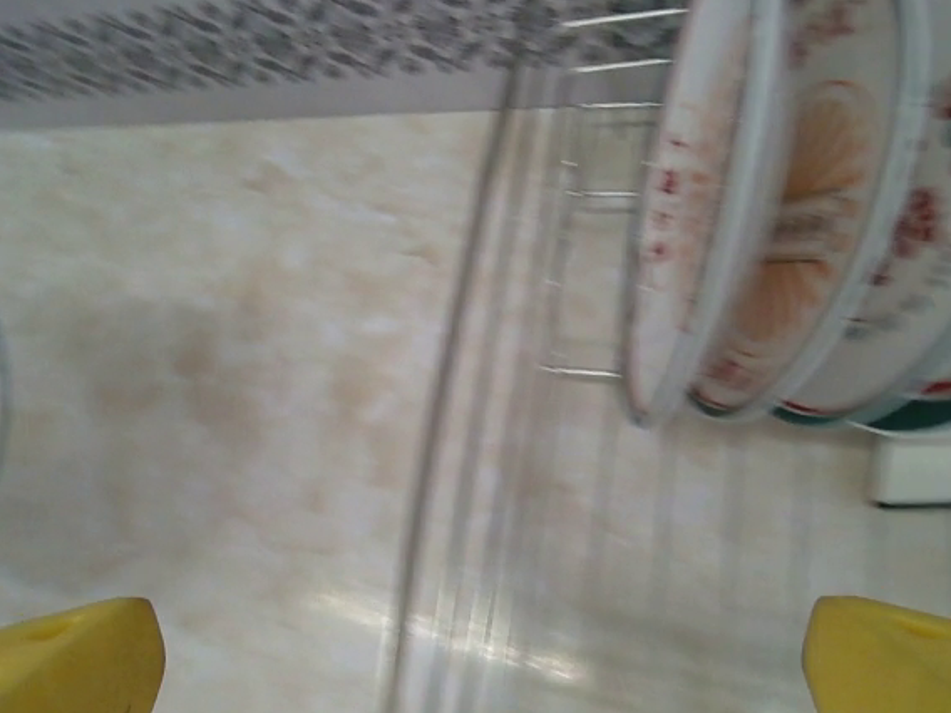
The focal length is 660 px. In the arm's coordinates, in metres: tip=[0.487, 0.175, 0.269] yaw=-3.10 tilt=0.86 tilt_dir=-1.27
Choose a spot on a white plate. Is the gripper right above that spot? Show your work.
White plate: at (941, 278)
Spot straight below the gripper: (631, 635)
Offset right in the image: about 0.124 m
Offset up in the image: about 0.111 m
Image right, in the arm's axes = (cos(yaw), sin(yaw)) = (cos(-3.10), sin(-3.10)) = (-0.999, -0.042)
Image up, in the arm's axes = (-sin(yaw), cos(yaw)) = (0.042, -0.999)
Move = offset right * image right + offset up * image up = 0.124 * (-0.999, -0.042) + 0.111 * (0.042, -0.999) = (-0.119, -0.116) m
New position = tip + move = (0.487, 0.175) + (-0.119, -0.116) = (0.368, 0.059) m
Length of the move = sqrt((-0.119)^2 + (-0.116)^2) = 0.166 m
Lined up (within 0.02 m)? 0.166 >= 0.02, so no
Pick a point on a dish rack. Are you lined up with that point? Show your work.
Dish rack: at (615, 579)
Spot straight below the gripper: (631, 635)
Offset right in the image: about -0.005 m
Offset up in the image: about 0.026 m
Image right, in the arm's axes = (cos(yaw), sin(yaw)) = (cos(-3.10), sin(-3.10)) = (-0.999, -0.042)
Image up, in the arm's axes = (-sin(yaw), cos(yaw)) = (0.042, -0.999)
Move = offset right * image right + offset up * image up = -0.005 * (-0.999, -0.042) + 0.026 * (0.042, -0.999) = (0.006, -0.026) m
New position = tip + move = (0.487, 0.175) + (0.006, -0.026) = (0.493, 0.149) m
Length of the move = sqrt(0.006^2 + (-0.026)^2) = 0.027 m
Lined up (within 0.02 m)? 0.027 >= 0.02, so no
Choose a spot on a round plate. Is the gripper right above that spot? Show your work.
Round plate: at (730, 183)
Spot straight below the gripper: (631, 635)
Offset right in the image: about 0.053 m
Offset up in the image: about 0.114 m
Image right, in the arm's axes = (cos(yaw), sin(yaw)) = (cos(-3.10), sin(-3.10)) = (-0.999, -0.042)
Image up, in the arm's axes = (-sin(yaw), cos(yaw)) = (0.042, -0.999)
Move = offset right * image right + offset up * image up = 0.053 * (-0.999, -0.042) + 0.114 * (0.042, -0.999) = (-0.048, -0.116) m
New position = tip + move = (0.487, 0.175) + (-0.048, -0.116) = (0.439, 0.059) m
Length of the move = sqrt((-0.048)^2 + (-0.116)^2) = 0.126 m
Lined up (within 0.02 m)? 0.126 >= 0.02, so no
